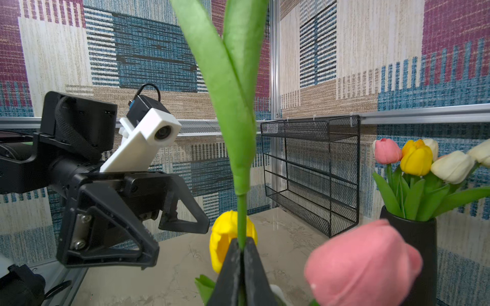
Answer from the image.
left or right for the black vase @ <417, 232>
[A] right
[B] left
A
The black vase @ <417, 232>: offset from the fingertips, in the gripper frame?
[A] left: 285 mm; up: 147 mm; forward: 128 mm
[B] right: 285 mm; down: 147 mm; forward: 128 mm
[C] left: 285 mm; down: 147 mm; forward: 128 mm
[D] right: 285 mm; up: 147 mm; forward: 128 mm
B
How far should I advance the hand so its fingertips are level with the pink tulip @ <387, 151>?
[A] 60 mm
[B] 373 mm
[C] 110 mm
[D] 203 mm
D
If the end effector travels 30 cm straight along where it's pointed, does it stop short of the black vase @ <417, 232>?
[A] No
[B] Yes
A
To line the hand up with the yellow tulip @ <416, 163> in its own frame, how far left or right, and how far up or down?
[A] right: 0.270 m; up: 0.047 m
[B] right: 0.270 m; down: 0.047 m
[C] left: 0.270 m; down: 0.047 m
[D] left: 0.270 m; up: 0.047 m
B
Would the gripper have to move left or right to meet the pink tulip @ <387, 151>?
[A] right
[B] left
A
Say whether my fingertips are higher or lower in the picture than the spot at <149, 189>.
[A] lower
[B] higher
A
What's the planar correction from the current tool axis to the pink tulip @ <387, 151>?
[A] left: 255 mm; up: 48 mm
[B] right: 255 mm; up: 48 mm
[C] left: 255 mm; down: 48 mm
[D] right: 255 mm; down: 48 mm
D
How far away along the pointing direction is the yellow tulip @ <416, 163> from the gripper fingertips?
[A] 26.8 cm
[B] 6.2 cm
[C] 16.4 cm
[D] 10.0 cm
C
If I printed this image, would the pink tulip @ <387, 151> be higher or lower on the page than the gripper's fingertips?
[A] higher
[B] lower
A
